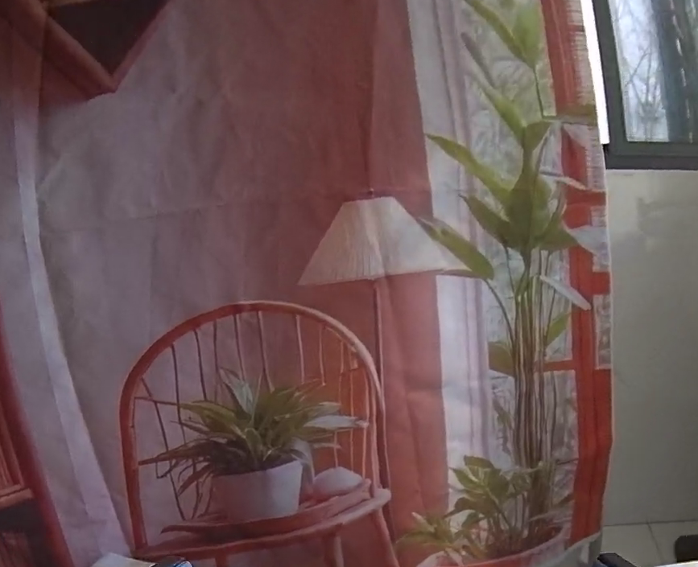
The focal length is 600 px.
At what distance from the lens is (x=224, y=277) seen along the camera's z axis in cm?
84.3

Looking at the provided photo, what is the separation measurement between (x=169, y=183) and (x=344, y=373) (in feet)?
1.27

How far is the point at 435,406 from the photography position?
986 millimetres

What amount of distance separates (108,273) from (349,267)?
13.82 inches

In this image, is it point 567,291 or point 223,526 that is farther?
point 567,291

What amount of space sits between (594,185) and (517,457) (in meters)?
0.54

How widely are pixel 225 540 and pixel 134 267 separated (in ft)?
1.44

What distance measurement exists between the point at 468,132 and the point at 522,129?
113 millimetres

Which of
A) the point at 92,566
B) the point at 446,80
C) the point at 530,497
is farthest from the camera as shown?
the point at 530,497

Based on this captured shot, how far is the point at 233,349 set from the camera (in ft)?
2.80

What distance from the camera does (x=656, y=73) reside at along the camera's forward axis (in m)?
1.47

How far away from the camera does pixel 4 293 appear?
73.2 cm

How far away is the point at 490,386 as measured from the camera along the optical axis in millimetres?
1018

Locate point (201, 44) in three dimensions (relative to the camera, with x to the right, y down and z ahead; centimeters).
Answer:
(-21.2, -35.4, 80.8)

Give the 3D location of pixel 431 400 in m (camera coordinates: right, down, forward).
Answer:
(0.138, 0.193, 0.981)

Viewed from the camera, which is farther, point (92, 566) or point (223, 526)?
point (223, 526)

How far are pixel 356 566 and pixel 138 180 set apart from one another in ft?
2.33

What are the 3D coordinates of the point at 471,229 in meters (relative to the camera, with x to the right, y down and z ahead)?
(0.199, -0.092, 0.980)

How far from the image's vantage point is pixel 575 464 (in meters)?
1.08

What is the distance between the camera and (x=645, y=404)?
141.7cm

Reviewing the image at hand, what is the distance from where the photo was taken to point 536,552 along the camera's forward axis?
106.2cm

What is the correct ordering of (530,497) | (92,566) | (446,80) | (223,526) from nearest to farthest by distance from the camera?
1. (92,566)
2. (223,526)
3. (446,80)
4. (530,497)

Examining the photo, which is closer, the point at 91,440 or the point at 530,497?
the point at 91,440
